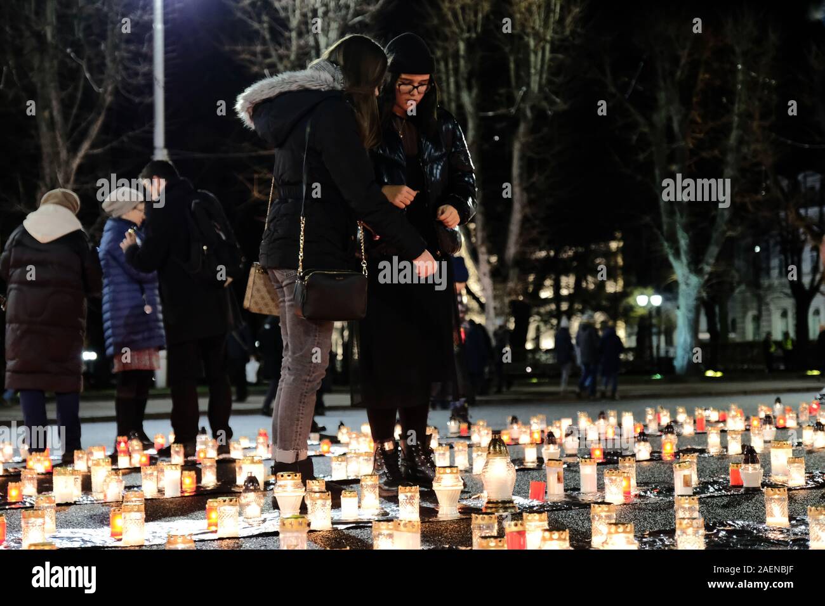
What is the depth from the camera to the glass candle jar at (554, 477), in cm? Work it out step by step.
Edges: (554, 459), (555, 500)
True size parallel to the image plane ~ 21.6 cm
Size in the image = sqrt((555 - 554)**2 + (500 - 459)**2) = 41 px
Focal length ~ 1240 px
Depth = focal length * true size / size in the image = 1240 * 21.6 / 41 = 653.3 cm
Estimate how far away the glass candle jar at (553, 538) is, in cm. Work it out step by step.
Edges: (541, 540), (569, 540)
True size parallel to the image plane ~ 9.8 cm
Size in the image = 569 - 541 = 28 px
Depth = focal length * true size / size in the image = 1240 * 9.8 / 28 = 434.0 cm
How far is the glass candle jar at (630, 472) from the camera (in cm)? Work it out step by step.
Edges: (633, 456), (633, 494)
True size parallel to the image plane ~ 19.9 cm
Size in the image = 494 - 456 = 38 px
Depth = focal length * true size / size in the image = 1240 * 19.9 / 38 = 649.4 cm
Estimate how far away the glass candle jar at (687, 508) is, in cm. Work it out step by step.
Edges: (674, 507), (699, 507)
True size parallel to the image plane ~ 9.5 cm
Size in the image = 699 - 674 = 25 px
Depth = focal length * true size / size in the image = 1240 * 9.5 / 25 = 471.2 cm
